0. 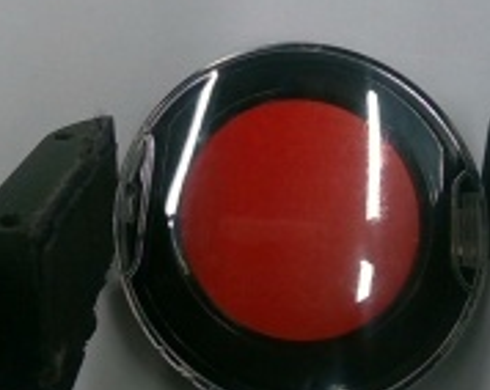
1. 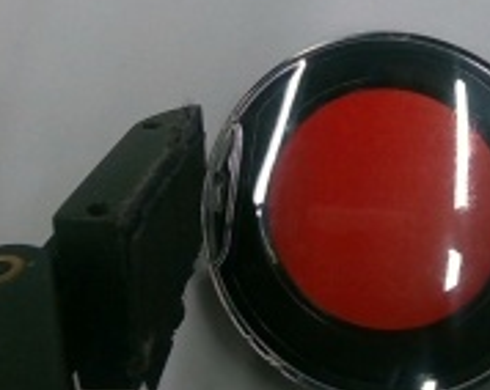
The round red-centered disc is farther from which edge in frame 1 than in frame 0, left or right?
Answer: left
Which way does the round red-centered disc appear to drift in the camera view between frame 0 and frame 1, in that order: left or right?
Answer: right
